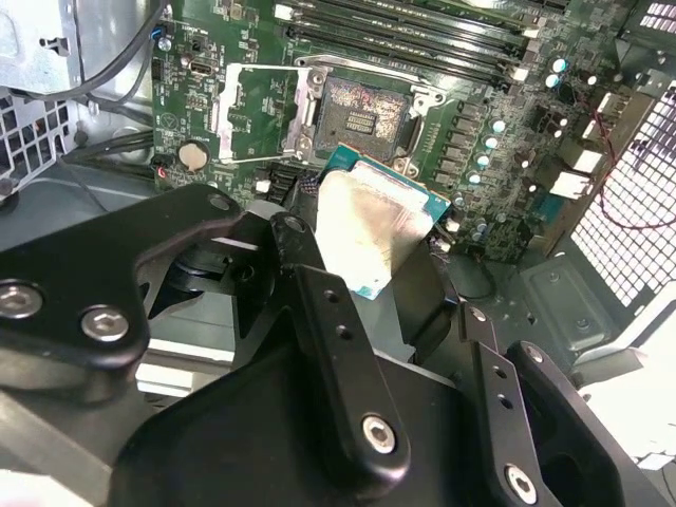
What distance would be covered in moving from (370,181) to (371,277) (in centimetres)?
3.5

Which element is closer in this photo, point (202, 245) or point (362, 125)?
point (202, 245)

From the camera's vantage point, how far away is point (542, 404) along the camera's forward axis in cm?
10.0

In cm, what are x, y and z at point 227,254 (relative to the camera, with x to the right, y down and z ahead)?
(-2.7, 0.1, 10.4)

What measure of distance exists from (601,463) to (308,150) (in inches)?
10.06

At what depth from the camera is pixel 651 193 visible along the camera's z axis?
0.786 feet

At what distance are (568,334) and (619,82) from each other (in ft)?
0.533

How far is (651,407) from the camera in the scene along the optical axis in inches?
9.43

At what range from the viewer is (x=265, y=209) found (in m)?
0.122

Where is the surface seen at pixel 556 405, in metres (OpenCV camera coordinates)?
(0.051, 0.036, 0.097)

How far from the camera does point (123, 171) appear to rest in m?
0.332

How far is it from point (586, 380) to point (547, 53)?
7.87 inches

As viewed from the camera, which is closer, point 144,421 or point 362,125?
point 144,421

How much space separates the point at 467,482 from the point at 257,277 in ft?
0.218

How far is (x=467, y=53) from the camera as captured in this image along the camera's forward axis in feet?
0.863

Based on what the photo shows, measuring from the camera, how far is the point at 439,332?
0.387ft

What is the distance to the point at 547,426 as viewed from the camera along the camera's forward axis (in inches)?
3.80

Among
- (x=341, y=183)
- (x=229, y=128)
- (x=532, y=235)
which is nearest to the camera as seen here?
(x=341, y=183)

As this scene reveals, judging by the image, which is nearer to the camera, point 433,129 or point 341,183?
point 341,183

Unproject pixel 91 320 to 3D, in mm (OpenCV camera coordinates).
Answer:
(-36, 10, 61)

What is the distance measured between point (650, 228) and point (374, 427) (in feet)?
0.809

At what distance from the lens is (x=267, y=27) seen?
0.259 m

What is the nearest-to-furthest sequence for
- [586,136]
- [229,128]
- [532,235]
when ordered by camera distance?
[229,128] < [586,136] < [532,235]
